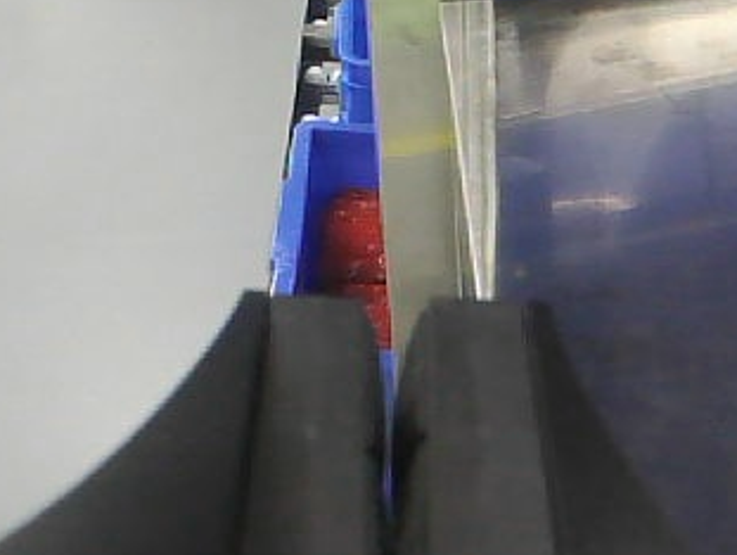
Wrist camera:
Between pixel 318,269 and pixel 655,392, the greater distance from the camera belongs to pixel 318,269.
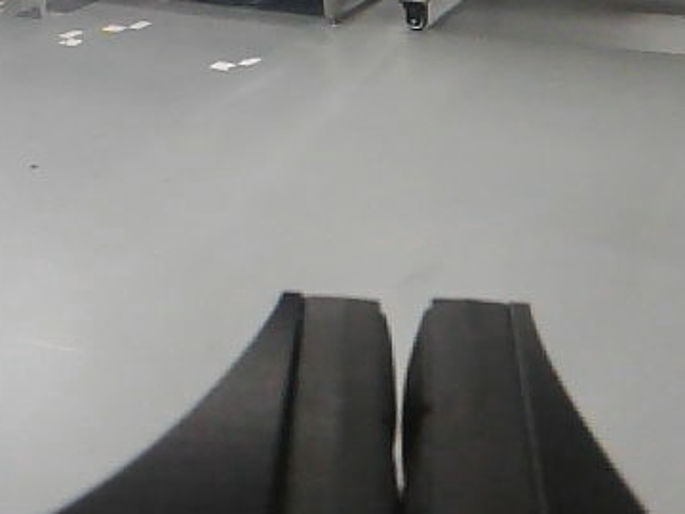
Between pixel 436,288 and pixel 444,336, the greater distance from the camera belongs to pixel 436,288.
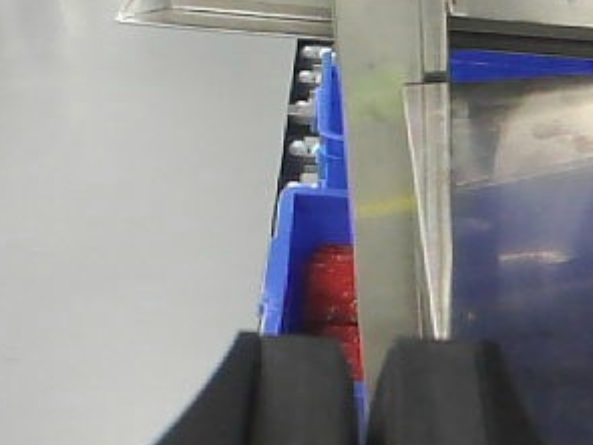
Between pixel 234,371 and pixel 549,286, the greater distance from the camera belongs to pixel 549,286.
